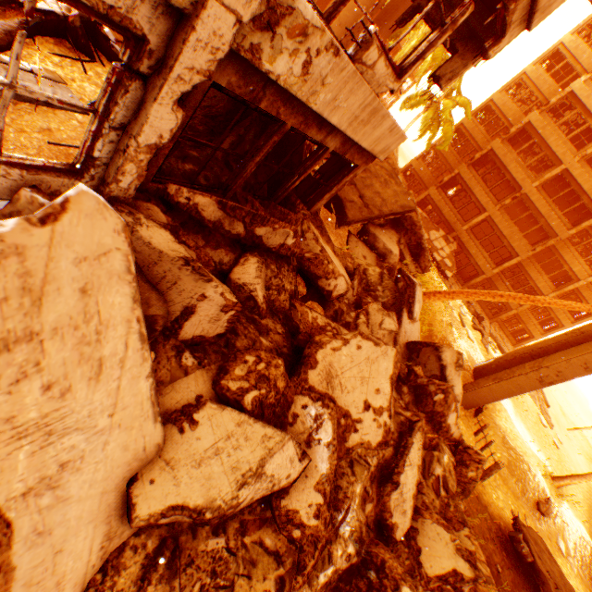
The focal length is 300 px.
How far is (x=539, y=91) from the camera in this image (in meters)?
27.8

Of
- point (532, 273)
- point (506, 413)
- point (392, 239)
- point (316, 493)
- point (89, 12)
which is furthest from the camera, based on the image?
point (532, 273)

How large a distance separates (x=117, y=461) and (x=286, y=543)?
2243 mm

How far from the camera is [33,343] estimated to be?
220 cm

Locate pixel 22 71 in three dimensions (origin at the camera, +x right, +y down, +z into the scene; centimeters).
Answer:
(-378, -310, 409)

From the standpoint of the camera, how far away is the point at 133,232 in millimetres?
3318

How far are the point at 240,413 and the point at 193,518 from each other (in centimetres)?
107

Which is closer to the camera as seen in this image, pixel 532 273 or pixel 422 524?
pixel 422 524

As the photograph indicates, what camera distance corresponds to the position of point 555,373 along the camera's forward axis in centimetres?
1563

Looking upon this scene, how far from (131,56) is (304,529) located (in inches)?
205

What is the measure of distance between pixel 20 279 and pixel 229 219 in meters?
2.88

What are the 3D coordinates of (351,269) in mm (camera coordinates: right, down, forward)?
(1514, -713, 8008)

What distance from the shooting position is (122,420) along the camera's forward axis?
274 centimetres

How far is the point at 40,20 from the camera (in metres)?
4.55

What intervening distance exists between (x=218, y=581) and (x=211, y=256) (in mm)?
3962

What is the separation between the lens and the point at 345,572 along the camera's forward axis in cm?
377

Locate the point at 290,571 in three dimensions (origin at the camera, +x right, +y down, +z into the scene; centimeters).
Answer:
(-6, 315, 339)

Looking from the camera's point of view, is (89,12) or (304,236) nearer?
(89,12)

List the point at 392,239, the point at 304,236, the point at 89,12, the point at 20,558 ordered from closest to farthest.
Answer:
the point at 89,12 → the point at 20,558 → the point at 304,236 → the point at 392,239

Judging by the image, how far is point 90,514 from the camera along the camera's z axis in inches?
103

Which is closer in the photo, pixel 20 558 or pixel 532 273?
pixel 20 558

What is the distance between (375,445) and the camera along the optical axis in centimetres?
460

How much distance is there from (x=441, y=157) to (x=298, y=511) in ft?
124
